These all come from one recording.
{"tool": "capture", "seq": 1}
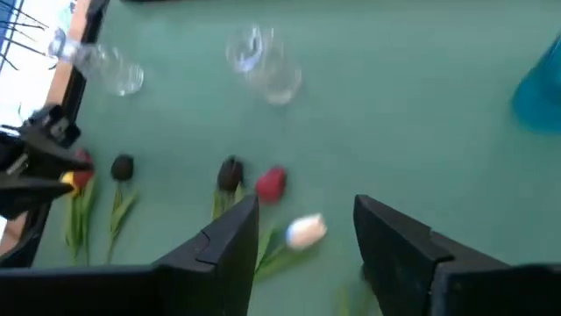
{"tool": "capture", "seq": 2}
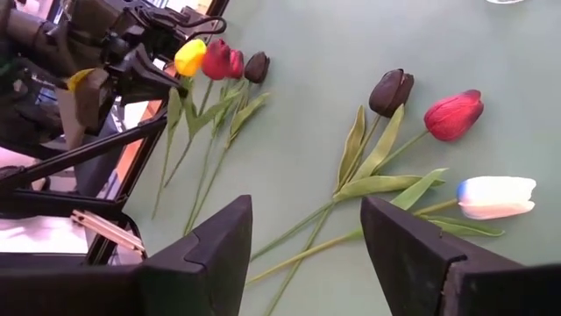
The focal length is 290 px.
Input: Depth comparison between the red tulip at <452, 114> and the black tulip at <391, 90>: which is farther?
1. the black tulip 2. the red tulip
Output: 1
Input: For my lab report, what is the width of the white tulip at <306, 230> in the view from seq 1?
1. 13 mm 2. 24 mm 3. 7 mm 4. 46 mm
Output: 4
